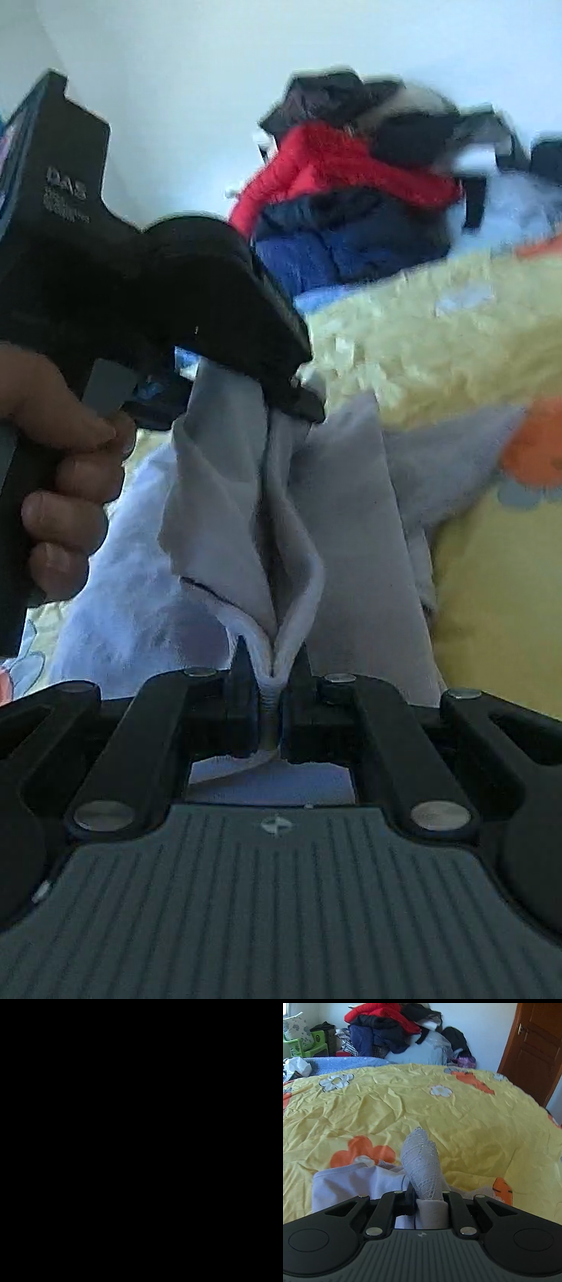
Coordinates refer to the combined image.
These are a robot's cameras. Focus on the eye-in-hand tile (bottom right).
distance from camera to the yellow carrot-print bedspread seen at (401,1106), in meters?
0.318 meters
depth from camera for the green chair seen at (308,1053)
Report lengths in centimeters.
114.7 centimeters
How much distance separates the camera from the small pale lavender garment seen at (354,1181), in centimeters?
17.2 centimeters
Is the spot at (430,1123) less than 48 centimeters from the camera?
Yes
